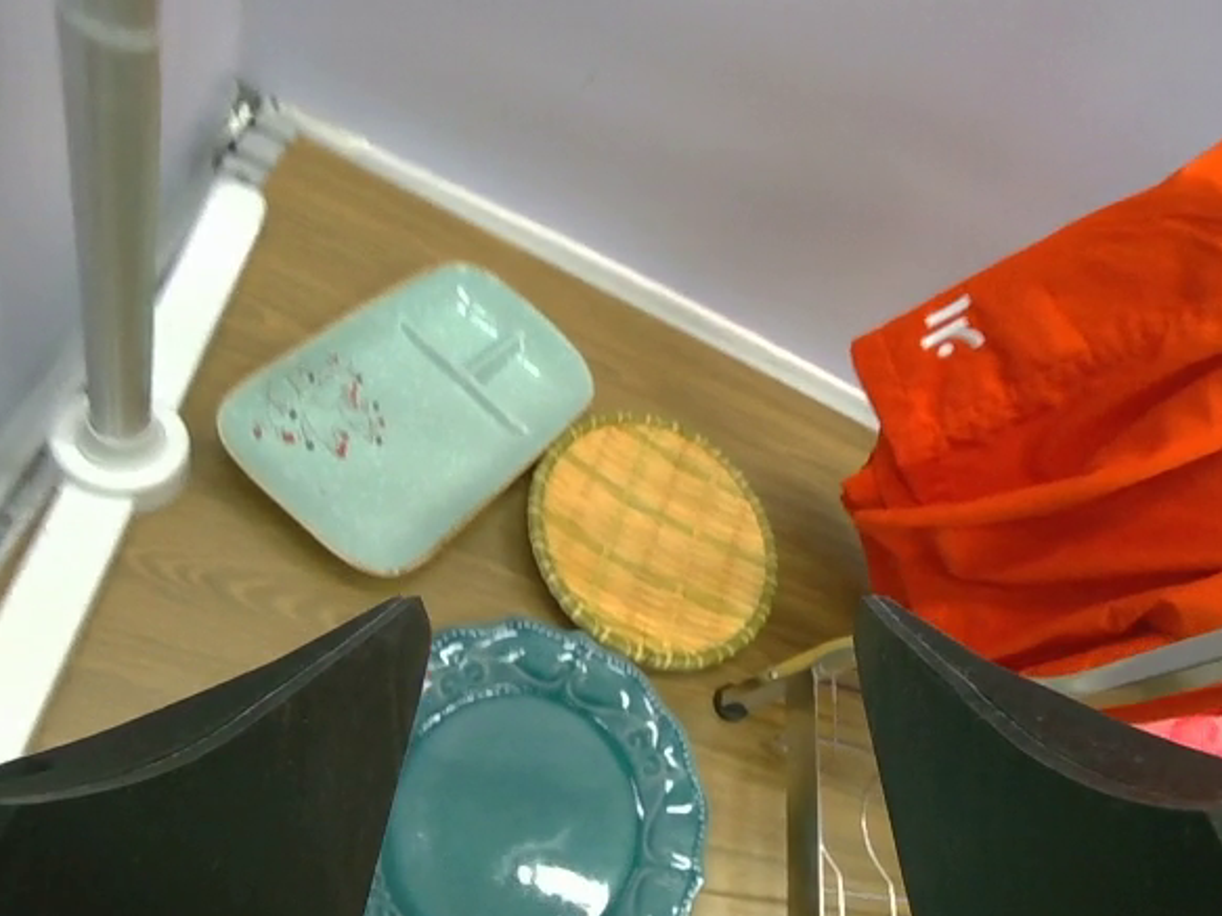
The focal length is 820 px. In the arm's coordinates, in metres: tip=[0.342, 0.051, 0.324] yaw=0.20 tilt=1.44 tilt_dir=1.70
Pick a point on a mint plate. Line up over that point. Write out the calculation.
Mint plate: at (405, 409)
Where the gripper would land: (343, 851)
Error right in the picture: about -0.014 m, after correcting for the viewing angle (in raw pixels, the point is right of the landing spot)
Error up in the picture: about 0.245 m
Picture right, in the arm's axes = (cos(yaw), sin(yaw)) = (cos(0.20), sin(0.20)) = (0.980, 0.199)
Picture up, in the arm's axes = (-sin(yaw), cos(yaw)) = (-0.199, 0.980)
Move = error right * picture right + error up * picture up = -0.014 * (0.980, 0.199) + 0.245 * (-0.199, 0.980) = (-0.062, 0.237) m
Goal = tip + move = (0.342, 0.051) + (-0.062, 0.237) = (0.280, 0.288) m
Length of the move = sqrt((-0.062)^2 + 0.237^2) = 0.245 m
Lined up before moving (within 0.02 m)? 0.245 >= 0.02, so no
